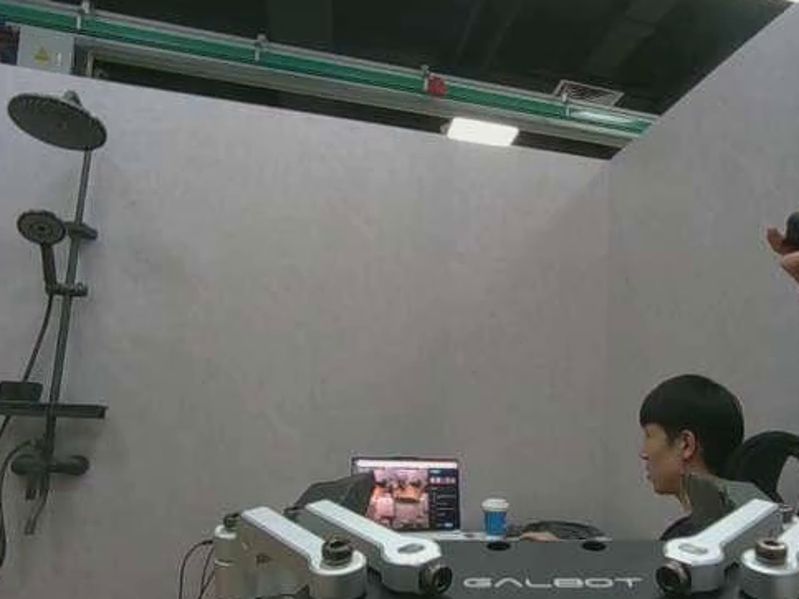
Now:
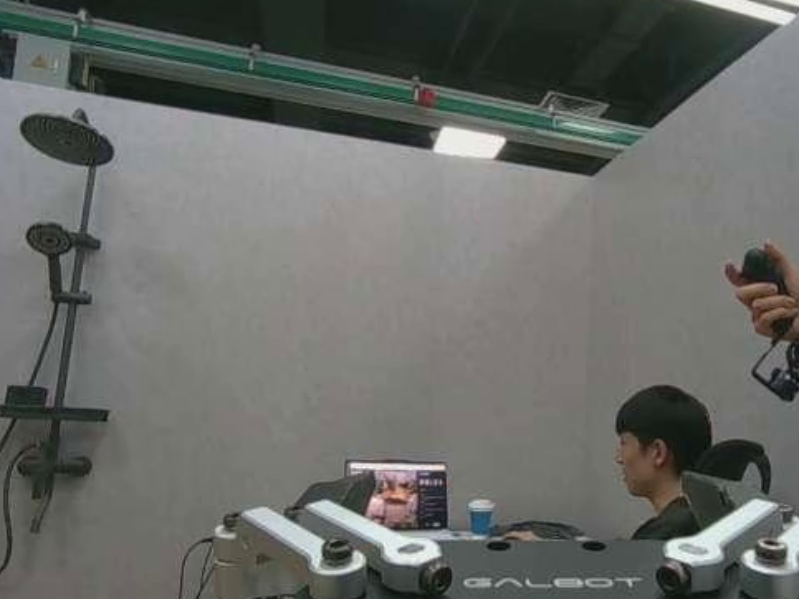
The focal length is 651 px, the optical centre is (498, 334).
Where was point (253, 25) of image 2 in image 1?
[259, 16]
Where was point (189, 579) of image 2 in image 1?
[189, 582]
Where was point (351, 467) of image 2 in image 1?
[358, 465]
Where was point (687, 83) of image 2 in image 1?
[703, 69]
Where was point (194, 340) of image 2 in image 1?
[194, 333]
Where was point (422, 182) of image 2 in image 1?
[431, 168]
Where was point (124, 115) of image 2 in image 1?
[123, 100]
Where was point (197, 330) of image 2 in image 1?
[198, 322]
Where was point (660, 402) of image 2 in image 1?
[688, 392]
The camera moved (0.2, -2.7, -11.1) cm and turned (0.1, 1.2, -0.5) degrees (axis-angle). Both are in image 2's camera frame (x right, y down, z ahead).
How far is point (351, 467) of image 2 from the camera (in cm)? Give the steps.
In image 1: (358, 465)
Lens distortion: small
Corrected for the turn = (358, 465) rotated by (-0.1, -1.2, 0.5) degrees = (342, 466)
Parallax in x = 342 - 351 = -9 px, too small to triangulate
Depth ≈ 211.0 cm
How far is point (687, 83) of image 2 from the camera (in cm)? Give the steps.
In image 1: (703, 69)
Lens distortion: small
Corrected for the turn = (703, 69) rotated by (-0.1, -1.2, 0.5) degrees = (690, 74)
Parallax in y = 74 - 83 = -9 px, too small to triangulate
Depth ≈ 529.4 cm
